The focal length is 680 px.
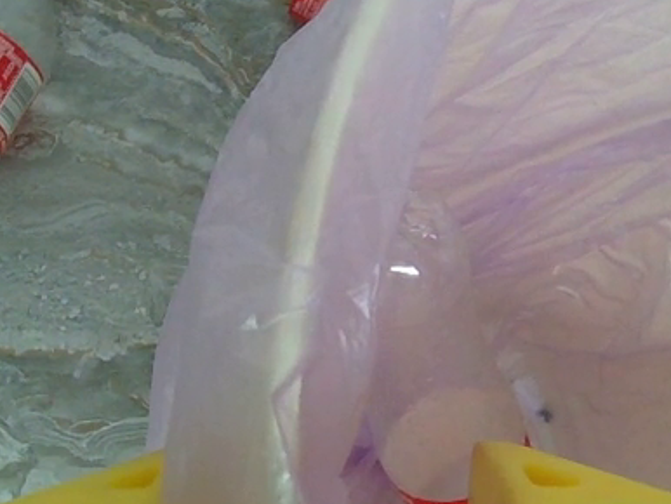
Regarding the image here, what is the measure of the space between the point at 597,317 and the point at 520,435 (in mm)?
89

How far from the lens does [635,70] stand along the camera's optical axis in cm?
20.9

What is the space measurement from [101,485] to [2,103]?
0.919 feet

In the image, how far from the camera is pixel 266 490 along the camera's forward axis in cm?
6.6

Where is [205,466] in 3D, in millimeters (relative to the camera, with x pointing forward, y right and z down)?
(70, -13, 22)

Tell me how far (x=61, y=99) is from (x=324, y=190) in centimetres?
34.0

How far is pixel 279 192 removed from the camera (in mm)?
73

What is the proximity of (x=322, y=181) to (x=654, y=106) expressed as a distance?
7.53 inches

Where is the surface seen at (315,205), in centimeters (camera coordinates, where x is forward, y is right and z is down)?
(6.9, -0.2, -0.5)

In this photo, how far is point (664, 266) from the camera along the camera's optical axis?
0.288 m

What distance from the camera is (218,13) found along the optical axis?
16.19 inches

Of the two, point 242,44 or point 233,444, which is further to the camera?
point 242,44

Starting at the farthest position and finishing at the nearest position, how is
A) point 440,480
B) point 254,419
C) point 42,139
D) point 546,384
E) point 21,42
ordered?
point 546,384 → point 42,139 → point 21,42 → point 440,480 → point 254,419

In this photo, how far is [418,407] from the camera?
0.266 m

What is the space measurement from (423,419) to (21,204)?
0.227m

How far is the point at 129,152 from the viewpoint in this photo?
37.0 cm

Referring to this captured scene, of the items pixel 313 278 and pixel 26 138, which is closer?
pixel 313 278

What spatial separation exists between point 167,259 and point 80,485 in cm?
29.0

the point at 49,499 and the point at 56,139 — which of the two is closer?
the point at 49,499

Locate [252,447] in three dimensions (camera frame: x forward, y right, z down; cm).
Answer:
(6.7, -0.8, 1.9)

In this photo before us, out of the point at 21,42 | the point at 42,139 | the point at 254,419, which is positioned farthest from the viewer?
the point at 42,139

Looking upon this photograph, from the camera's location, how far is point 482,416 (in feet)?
0.894

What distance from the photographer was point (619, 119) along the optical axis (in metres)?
0.231
